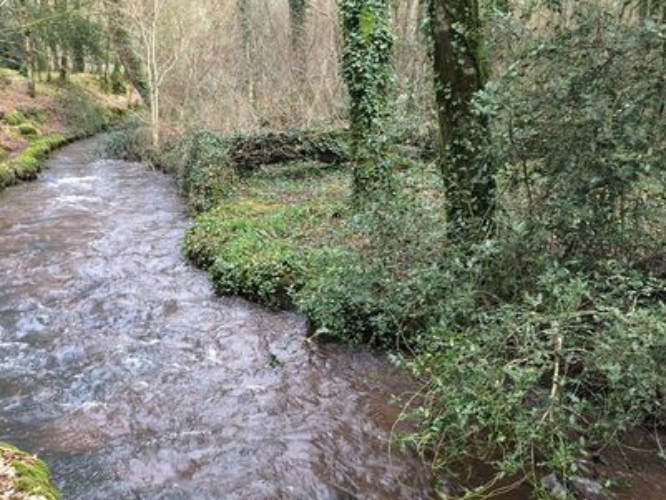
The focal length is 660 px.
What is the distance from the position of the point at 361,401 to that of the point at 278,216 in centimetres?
557

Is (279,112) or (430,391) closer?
(430,391)

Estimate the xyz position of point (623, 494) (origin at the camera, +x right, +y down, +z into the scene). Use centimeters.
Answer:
(230, 194, 534)

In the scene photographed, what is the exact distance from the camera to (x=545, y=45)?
227 inches

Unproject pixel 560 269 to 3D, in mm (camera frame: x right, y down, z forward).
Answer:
(1812, 163, 5417)

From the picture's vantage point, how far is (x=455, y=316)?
6.15m

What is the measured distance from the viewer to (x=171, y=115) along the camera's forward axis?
70.1 feet

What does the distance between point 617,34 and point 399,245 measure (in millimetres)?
2799

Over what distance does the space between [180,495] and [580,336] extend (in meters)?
3.36

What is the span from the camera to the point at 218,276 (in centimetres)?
1035

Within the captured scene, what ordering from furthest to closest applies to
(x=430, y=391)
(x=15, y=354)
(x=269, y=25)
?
(x=269, y=25), (x=15, y=354), (x=430, y=391)

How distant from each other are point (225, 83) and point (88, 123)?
45.5ft

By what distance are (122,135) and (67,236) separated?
1178 centimetres

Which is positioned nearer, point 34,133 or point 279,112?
point 279,112

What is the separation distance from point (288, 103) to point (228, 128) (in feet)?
5.88

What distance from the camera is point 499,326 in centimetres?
533

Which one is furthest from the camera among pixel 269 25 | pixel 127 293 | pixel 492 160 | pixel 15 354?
pixel 269 25

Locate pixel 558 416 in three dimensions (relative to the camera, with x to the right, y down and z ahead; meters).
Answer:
(1.57, 1.16, 4.68)

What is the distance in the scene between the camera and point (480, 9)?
7065mm

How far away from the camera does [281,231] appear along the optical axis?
11.2 meters

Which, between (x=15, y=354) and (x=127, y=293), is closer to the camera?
(x=15, y=354)

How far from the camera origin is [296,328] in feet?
28.8

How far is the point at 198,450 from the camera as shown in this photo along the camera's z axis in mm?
6015
